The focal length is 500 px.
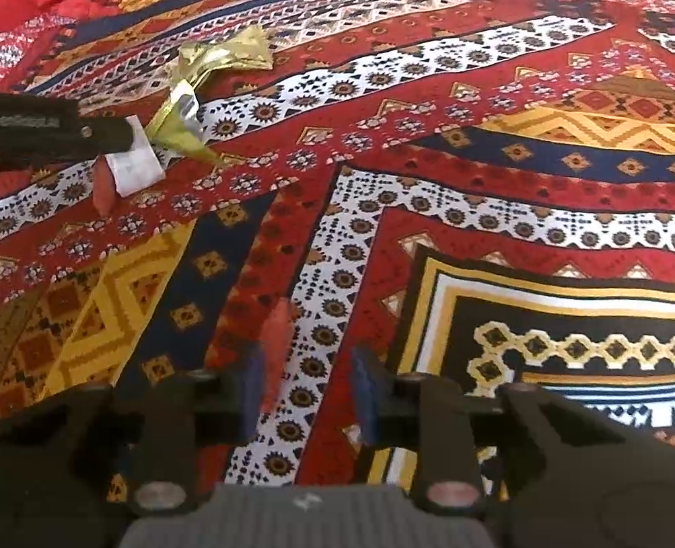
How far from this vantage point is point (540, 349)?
7.32 inches

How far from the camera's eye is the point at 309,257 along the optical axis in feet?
0.70

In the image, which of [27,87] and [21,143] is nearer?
[21,143]

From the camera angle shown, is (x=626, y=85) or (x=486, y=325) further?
(x=626, y=85)

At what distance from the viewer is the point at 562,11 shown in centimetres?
30.6

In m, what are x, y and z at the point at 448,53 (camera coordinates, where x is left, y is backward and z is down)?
(-0.071, -0.285, -0.135)

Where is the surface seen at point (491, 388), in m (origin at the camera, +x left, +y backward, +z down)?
(-0.058, -0.180, 0.044)

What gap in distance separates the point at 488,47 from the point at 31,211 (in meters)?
0.29

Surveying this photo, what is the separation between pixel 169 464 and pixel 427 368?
133mm

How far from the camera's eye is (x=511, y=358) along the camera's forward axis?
0.607 feet

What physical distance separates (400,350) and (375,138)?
113 millimetres

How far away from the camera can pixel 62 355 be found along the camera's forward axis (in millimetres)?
197

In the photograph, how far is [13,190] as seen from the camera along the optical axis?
0.25 meters

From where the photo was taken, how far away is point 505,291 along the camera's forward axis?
199mm

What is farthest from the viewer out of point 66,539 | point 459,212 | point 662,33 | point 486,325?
point 662,33

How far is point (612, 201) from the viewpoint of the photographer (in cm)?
21.7

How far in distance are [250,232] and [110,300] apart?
0.07 metres

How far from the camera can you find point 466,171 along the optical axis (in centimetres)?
23.3

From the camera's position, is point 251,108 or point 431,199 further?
point 251,108

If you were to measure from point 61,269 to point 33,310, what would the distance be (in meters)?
0.03

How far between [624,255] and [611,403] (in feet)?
0.23

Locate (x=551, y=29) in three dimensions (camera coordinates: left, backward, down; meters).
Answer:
(-0.151, -0.295, -0.165)

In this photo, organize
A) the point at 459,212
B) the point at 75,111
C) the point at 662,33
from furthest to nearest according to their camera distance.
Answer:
the point at 662,33 → the point at 459,212 → the point at 75,111
